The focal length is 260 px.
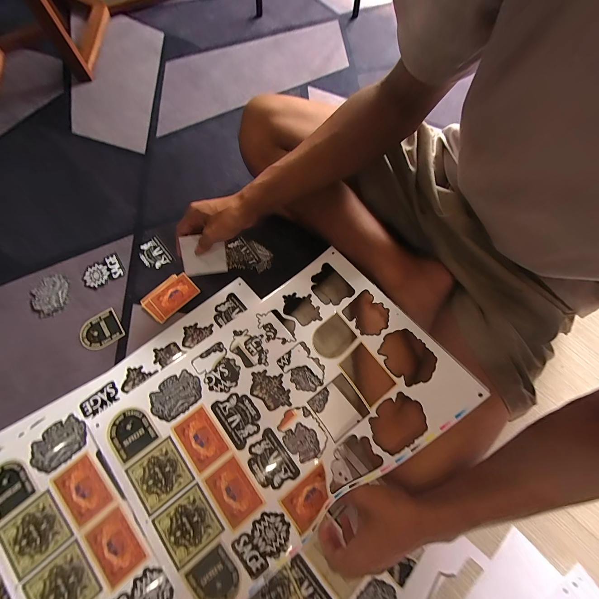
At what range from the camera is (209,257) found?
45.3 centimetres

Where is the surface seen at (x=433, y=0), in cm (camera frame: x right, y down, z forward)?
(12.3, -27.5, 24.3)

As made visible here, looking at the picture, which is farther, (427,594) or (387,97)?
(427,594)

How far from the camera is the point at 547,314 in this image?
36.5cm

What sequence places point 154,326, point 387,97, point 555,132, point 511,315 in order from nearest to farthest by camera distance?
point 555,132 < point 387,97 < point 511,315 < point 154,326

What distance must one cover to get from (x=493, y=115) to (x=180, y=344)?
1.643ft

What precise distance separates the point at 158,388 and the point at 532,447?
19.54 inches

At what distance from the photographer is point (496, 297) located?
0.382m

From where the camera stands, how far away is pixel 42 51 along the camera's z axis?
2.203 ft

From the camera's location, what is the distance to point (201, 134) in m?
0.613

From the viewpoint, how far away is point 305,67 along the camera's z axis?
2.290 feet

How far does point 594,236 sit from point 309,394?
1.233 feet

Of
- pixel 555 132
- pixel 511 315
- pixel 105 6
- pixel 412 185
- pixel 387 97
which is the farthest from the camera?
pixel 105 6

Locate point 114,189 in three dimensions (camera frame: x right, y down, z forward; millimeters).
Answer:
(-426, -252, 606)

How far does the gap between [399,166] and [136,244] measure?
50.9cm

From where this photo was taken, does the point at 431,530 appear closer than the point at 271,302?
Yes

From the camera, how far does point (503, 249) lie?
347mm

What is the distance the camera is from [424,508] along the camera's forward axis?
292 mm

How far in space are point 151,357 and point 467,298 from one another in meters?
0.508

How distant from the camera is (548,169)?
241mm

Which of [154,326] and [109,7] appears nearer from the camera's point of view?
[154,326]

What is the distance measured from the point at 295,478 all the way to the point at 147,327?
13.92 inches

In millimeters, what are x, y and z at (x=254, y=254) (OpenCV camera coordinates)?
(-92, -92, 533)
